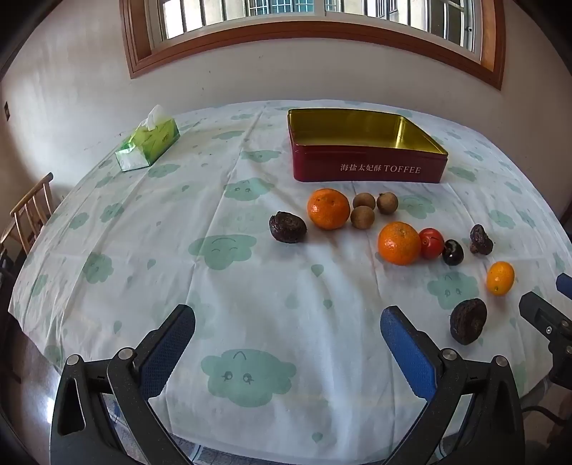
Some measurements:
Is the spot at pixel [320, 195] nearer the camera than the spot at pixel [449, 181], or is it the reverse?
spot at pixel [320, 195]
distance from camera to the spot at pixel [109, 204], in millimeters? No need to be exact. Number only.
287
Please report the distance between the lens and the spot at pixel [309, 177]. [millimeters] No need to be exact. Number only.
271
